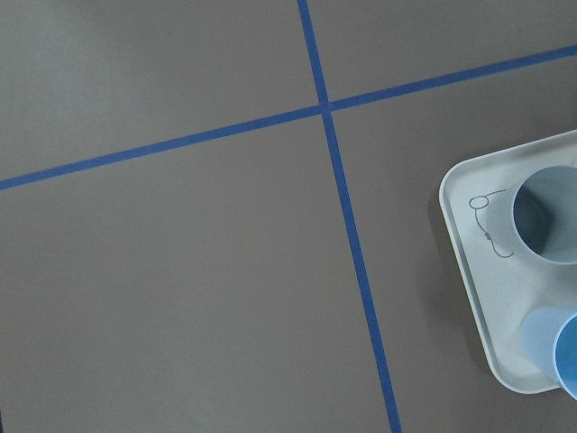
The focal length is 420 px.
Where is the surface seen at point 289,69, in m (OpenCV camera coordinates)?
(0.001, -0.155, 0.434)

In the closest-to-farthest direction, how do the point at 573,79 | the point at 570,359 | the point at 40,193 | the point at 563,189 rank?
the point at 563,189, the point at 570,359, the point at 573,79, the point at 40,193

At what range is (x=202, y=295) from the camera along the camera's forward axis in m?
0.424

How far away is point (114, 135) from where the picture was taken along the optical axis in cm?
44.5

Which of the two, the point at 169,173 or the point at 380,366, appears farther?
the point at 169,173

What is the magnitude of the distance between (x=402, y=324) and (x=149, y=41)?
0.393 metres

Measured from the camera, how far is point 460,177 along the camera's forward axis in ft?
1.336

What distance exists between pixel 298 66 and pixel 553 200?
273 millimetres

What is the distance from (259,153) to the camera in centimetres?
43.0

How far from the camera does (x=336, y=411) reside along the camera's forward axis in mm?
403

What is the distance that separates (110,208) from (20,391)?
21.1 cm

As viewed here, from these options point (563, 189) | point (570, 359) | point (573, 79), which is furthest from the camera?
point (573, 79)

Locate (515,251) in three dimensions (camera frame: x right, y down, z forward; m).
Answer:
(0.214, 0.031, 0.397)

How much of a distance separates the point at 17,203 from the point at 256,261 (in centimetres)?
26.7

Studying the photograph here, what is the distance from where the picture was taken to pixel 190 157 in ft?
1.430

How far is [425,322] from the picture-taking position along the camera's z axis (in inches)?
15.83

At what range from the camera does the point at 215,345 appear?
41.8 cm

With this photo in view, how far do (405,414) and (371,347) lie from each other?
69 mm

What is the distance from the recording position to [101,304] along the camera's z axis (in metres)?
0.432

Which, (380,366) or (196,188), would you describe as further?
(196,188)

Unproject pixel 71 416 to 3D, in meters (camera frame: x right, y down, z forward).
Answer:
(-0.221, 0.201, 0.425)

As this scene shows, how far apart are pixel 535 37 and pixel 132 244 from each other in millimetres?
458

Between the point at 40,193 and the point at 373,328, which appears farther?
the point at 40,193
